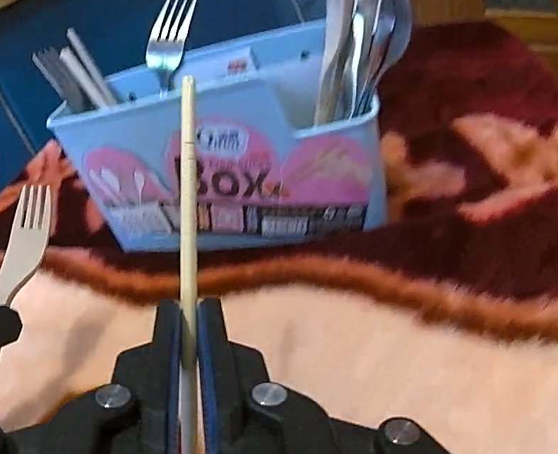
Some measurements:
Query: Tell me how far into the scene the metal fork seen at (x=172, y=37) sits, measured from the camera. Reply in plain English.
Result: About 25.1 cm.
Query: Which is closer to where the photo was taken from, pixel (x=73, y=341) or the single cream chopstick seen at (x=188, y=171)? Reply in plain English.
Result: The single cream chopstick seen at (x=188, y=171) is nearer the lens.
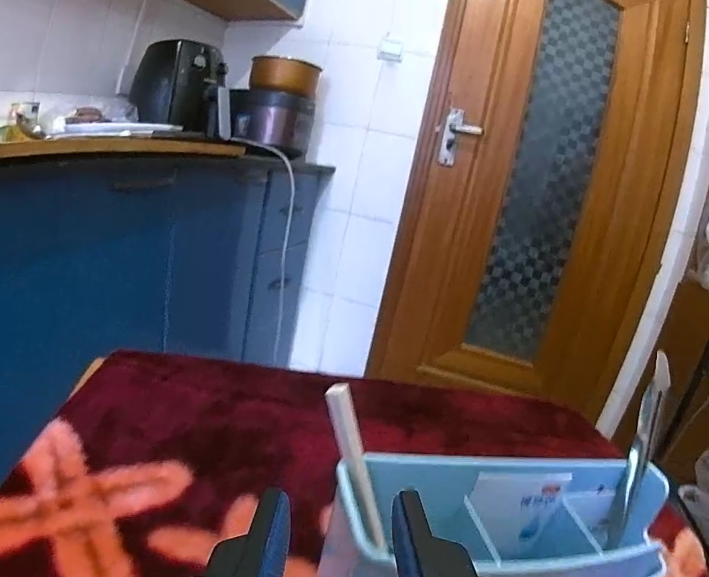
Query: Tell me how far into the scene the white stick seen at (x=355, y=463) sits, measured from the camera. Reply in plain English.
Result: About 16.6 cm.
Query: Which is closer to where the photo was taken from, the dark red patterned cloth seen at (x=207, y=426) or the wooden door seen at (x=541, y=159)? Reply in plain English.
Result: The dark red patterned cloth is nearer the lens.
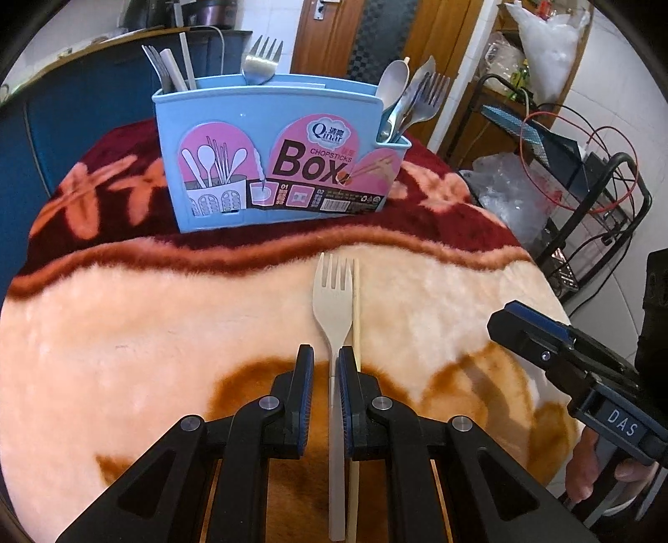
Query: Tell me how far into the scene the box seen at (x=275, y=166) sits, measured from the camera. Reply in plain English.
Result: About 15.4 cm.
Query: Which is closer to where the photo was taken from, pixel (x=369, y=376) or the blanket seen at (x=166, y=313)? Reply in plain English.
Result: Pixel (x=369, y=376) is nearer the lens.
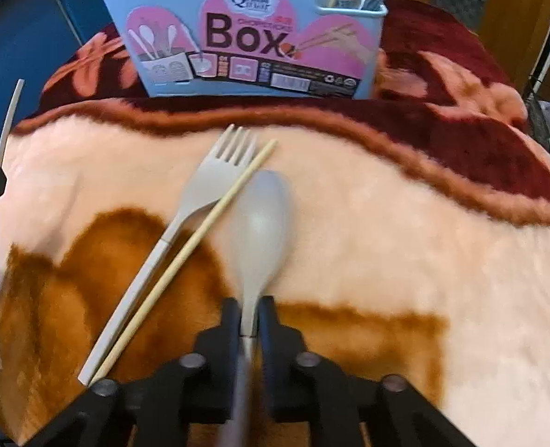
Query: Tell me how far into the scene the box seen at (x=245, y=27) sits, measured from the camera. Reply in plain English.
Result: About 14.7 cm.
Query: Which is closer to where the photo was taken from, pixel (x=190, y=296) or pixel (x=186, y=160)? Reply in plain English.
Result: Pixel (x=190, y=296) is nearer the lens.
